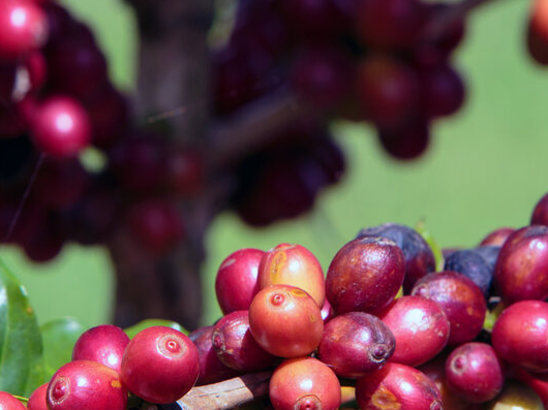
From this photo, how wide is the ripe red berry located at (159, 365)?
13 mm.
How far does the ripe red berry located at (159, 365) lie from the point of view of this shot?
1: 199 mm
2: 99 mm
3: 141 mm
4: 282 mm
4
